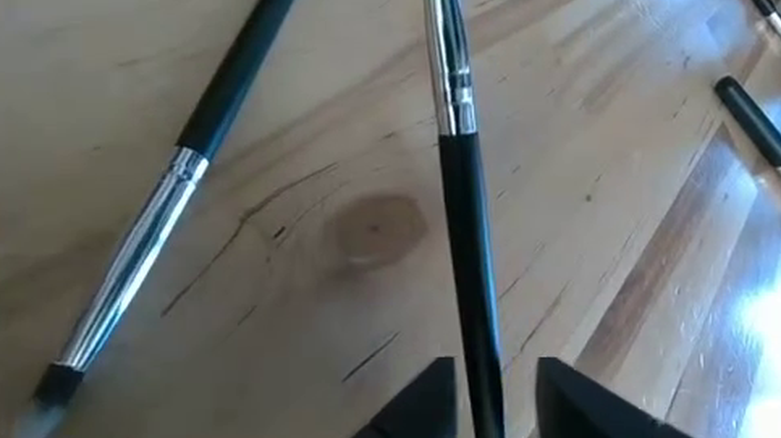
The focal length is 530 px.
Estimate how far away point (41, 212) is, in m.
0.080
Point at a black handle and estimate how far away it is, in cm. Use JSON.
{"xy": [741, 105], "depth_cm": 27.4}
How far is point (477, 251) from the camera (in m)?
0.080
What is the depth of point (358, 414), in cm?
10.6
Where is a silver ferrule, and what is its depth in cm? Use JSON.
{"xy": [144, 240], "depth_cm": 8.7}
